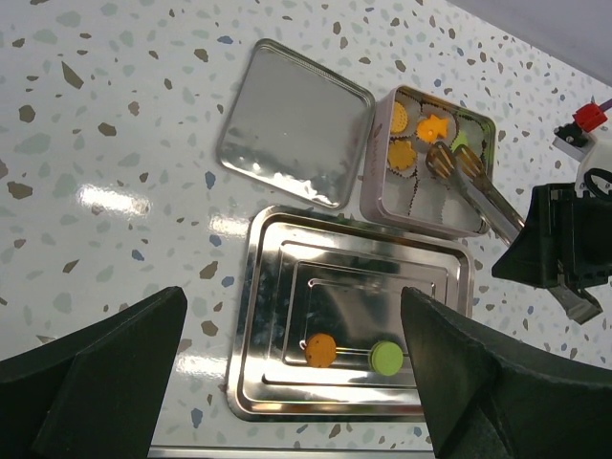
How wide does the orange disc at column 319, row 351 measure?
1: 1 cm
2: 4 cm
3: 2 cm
2
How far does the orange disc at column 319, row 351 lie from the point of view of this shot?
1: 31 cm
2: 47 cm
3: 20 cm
2
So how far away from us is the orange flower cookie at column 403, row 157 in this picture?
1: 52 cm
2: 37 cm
1
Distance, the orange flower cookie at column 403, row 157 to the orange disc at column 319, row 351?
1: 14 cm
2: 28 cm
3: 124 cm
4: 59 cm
2
